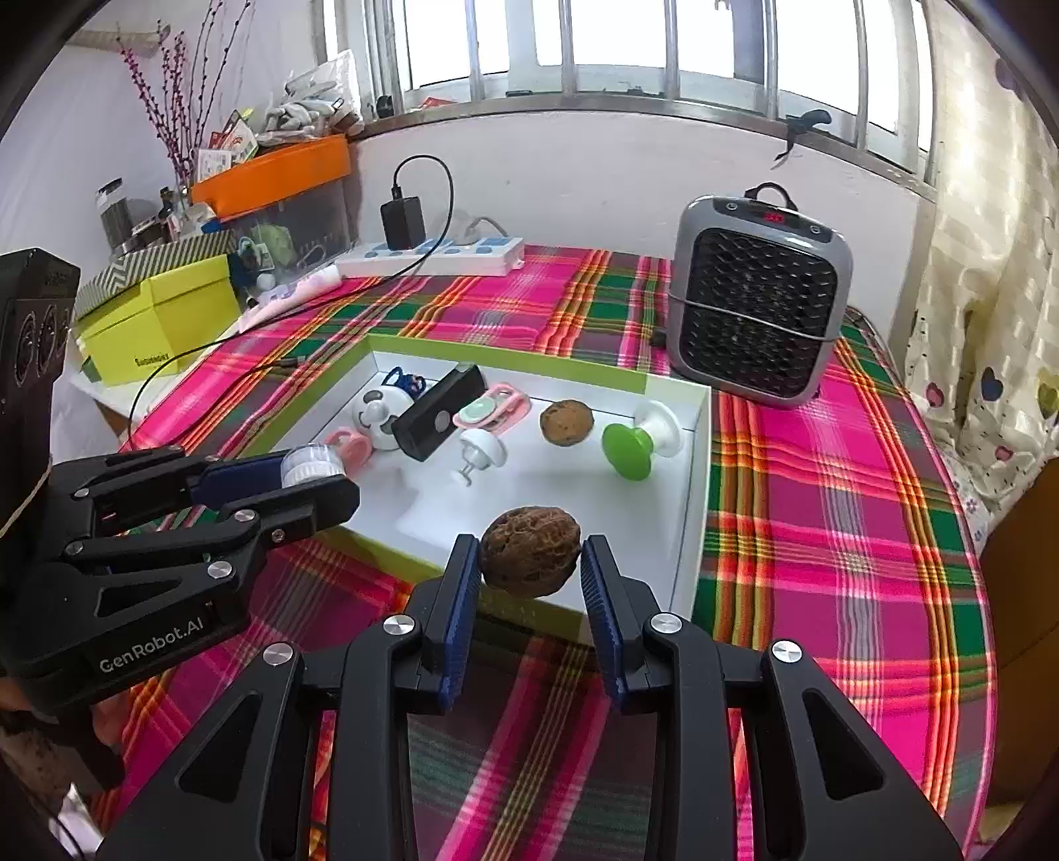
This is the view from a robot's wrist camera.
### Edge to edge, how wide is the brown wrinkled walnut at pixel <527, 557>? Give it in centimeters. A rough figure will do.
approximately 3 cm

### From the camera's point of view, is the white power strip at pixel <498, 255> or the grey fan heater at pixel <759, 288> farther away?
the white power strip

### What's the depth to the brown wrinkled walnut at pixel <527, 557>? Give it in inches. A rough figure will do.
approximately 4 in

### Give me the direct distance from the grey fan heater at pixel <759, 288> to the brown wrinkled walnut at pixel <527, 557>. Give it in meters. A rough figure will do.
approximately 0.20 m

